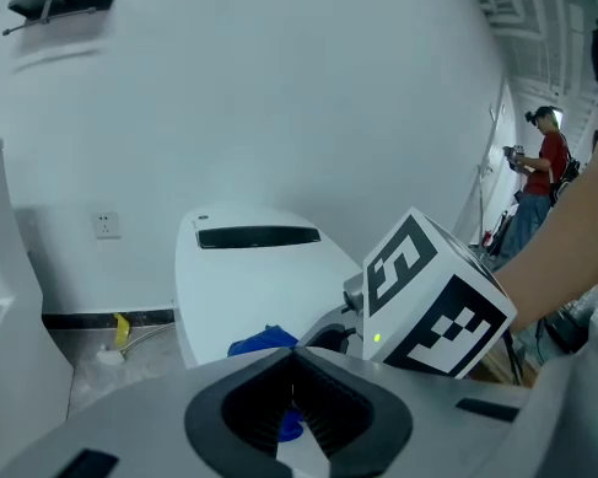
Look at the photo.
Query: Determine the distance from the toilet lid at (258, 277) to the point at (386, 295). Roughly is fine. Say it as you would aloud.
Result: Twenty-six centimetres
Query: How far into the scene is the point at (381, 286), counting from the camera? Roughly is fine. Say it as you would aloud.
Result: Ten centimetres
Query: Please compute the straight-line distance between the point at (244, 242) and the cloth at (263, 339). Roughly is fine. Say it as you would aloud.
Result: Twenty-two centimetres
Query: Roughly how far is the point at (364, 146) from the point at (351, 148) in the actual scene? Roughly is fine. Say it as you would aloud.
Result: Seven centimetres
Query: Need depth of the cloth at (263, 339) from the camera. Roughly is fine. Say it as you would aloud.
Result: Nineteen centimetres
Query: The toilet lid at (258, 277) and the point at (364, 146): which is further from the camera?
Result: The point at (364, 146)
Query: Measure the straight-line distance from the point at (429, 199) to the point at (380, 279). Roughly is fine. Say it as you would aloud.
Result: One hundred thirty-seven centimetres
